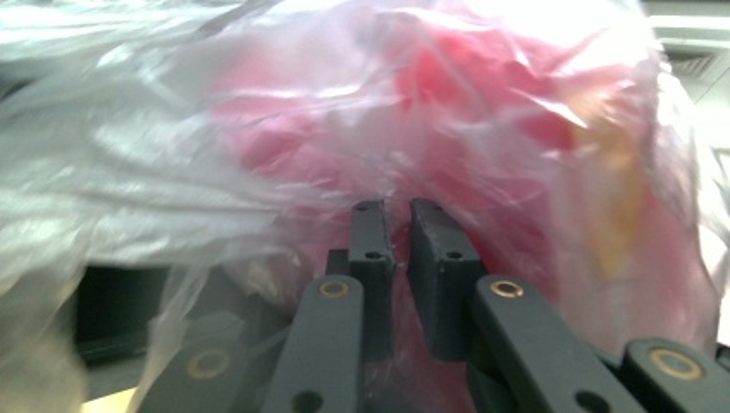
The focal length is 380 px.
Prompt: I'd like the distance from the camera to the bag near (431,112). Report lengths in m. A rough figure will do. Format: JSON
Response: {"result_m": 0.13}

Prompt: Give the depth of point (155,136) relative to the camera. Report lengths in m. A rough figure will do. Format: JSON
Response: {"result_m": 0.14}

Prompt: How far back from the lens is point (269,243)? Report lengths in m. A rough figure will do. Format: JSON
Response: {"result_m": 0.14}

